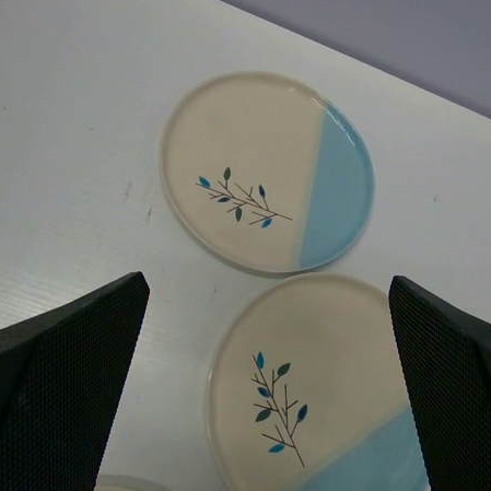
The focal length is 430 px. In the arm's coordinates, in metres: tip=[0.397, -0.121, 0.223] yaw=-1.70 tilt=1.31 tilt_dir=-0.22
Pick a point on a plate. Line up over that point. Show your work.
Plate: at (266, 165)
Going straight down, the gripper lands at: (191, 355)
Gap right in the picture ≈ 0.053 m
Gap up in the picture ≈ 0.177 m
Picture right, in the arm's axes = (cos(yaw), sin(yaw)) = (cos(-1.70), sin(-1.70)) = (-0.129, -0.992)
Picture up, in the arm's axes = (-sin(yaw), cos(yaw)) = (0.992, -0.129)
Move = gap right * picture right + gap up * picture up = 0.053 * (-0.129, -0.992) + 0.177 * (0.992, -0.129) = (0.169, -0.075) m
Goal = tip + move = (0.397, -0.121) + (0.169, -0.075) = (0.566, -0.196) m
Distance to move = sqrt(0.169^2 + (-0.075)^2) = 0.185 m
Lined up before the move (within 0.02 m)? 0.185 >= 0.02, so no
